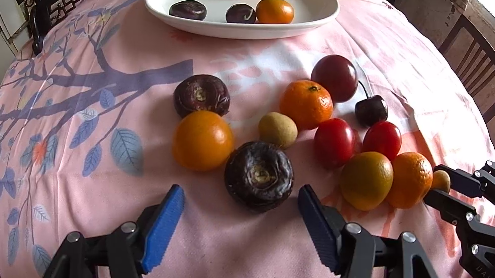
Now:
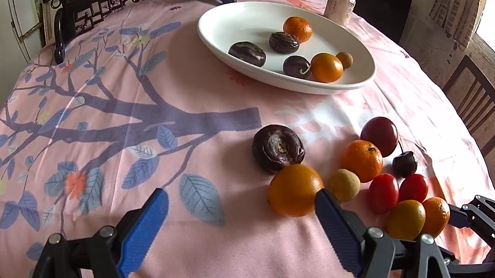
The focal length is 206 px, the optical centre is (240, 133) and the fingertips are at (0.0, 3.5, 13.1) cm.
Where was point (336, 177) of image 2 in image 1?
[263, 121]
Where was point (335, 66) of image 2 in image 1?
[284, 9]
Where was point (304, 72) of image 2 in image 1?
[248, 18]
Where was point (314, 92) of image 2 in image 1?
[257, 37]
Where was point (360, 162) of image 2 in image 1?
[296, 104]
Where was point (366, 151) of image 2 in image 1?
[305, 91]
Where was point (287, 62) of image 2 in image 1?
[229, 12]
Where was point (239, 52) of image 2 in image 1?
[176, 10]
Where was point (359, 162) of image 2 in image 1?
[295, 103]
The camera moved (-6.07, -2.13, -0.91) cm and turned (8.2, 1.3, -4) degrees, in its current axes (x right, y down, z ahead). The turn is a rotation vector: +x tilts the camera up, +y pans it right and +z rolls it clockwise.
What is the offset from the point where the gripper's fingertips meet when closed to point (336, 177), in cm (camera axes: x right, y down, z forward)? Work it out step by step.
Match in image 1: (263, 121)
Lens distortion: too large to triangulate
Estimated depth ≈ 14.0 cm
Right of the camera ≈ 7.2 cm
Down from the camera ≈ 3.3 cm
Offset = (right, down, depth) - fingertips = (7.2, 3.3, 14.0) - (0.0, 3.5, 13.1) = (7.2, -0.2, 0.9) cm
Would the fingertips close on that exact spot? no
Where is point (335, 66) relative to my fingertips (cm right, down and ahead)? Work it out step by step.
Match in image 1: (284, 9)
Lens distortion: too large to triangulate
Estimated depth ≈ 20.4 cm
Right of the camera ≈ 10.7 cm
Down from the camera ≈ -7.6 cm
Offset = (right, down, depth) - fingertips = (10.7, -7.6, 20.4) - (0.0, 3.5, 13.1) = (10.7, -11.1, 7.3) cm
Would the fingertips close on that exact spot? no
